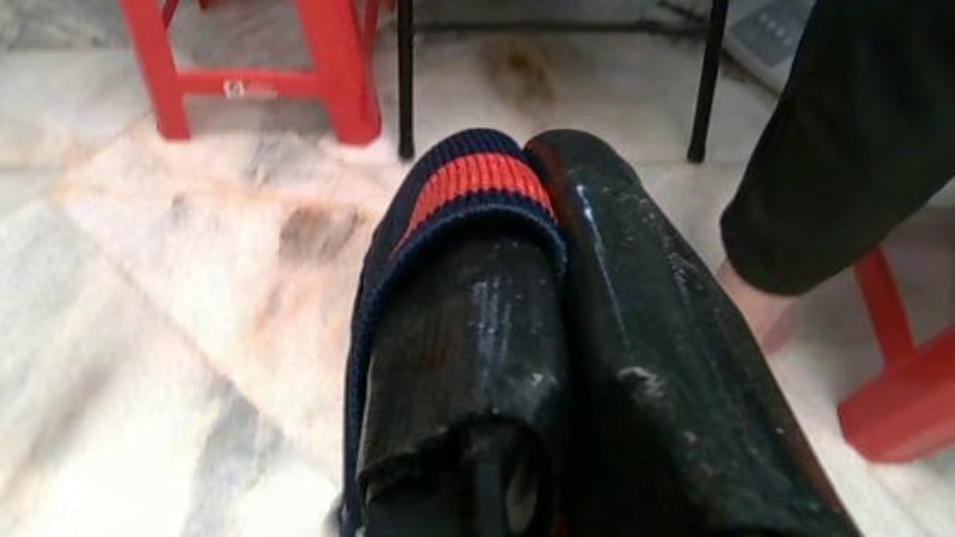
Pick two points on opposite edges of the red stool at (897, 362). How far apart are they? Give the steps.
True span ≈ 18.3 cm
Edge pixels: (897, 289), (897, 461)
Span in the image = 461 − 289 = 172 px
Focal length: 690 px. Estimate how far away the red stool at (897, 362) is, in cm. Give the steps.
Depth = focal length × true span ÷ span in the image = 690 × 18.3 ÷ 172 = 73.4 cm
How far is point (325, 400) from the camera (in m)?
0.808
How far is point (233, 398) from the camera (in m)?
0.813
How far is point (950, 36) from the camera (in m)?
0.431
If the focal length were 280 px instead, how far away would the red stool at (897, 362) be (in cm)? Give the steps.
Depth = focal length × true span ÷ span in the image = 280 × 18.3 ÷ 172 = 29.8 cm
